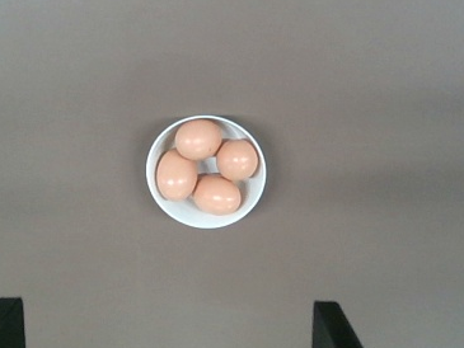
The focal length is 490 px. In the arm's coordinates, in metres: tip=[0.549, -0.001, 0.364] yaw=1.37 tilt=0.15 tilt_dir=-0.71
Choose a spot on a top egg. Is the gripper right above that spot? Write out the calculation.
Top egg: at (197, 140)
Spot straight below the gripper: (216, 105)
Gap right in the image ≈ -0.016 m
Gap up in the image ≈ -0.024 m
Image right, in the arm's axes = (cos(yaw), sin(yaw)) = (cos(1.37), sin(1.37)) = (0.199, 0.980)
Image up, in the arm's axes = (-sin(yaw), cos(yaw)) = (-0.980, 0.199)
Move = gap right · image right + gap up · image up = -0.016 · (0.199, 0.980) + (-0.024) · (-0.980, 0.199) = (0.020, -0.020) m
Goal = tip + move = (0.549, -0.001) + (0.020, -0.020) = (0.569, -0.021) m
Length of the move = √(0.020² + (-0.020)²) = 0.028 m
Lined up (within 0.02 m)? 0.028 ≥ 0.02, so no
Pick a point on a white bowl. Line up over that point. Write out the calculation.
White bowl: at (183, 212)
Spot straight below the gripper: (216, 105)
Gap right in the image ≈ -0.032 m
Gap up in the image ≈ -0.105 m
Image right, in the arm's axes = (cos(yaw), sin(yaw)) = (cos(1.37), sin(1.37)) = (0.199, 0.980)
Image up, in the arm's axes = (-sin(yaw), cos(yaw)) = (-0.980, 0.199)
Move = gap right · image right + gap up · image up = -0.032 · (0.199, 0.980) + (-0.105) · (-0.980, 0.199) = (0.097, -0.052) m
Goal = tip + move = (0.549, -0.001) + (0.097, -0.052) = (0.646, -0.053) m
Length of the move = √(0.097² + (-0.052)²) = 0.110 m
Lined up before moving (within 0.02 m)? 0.110 ≥ 0.02, so no
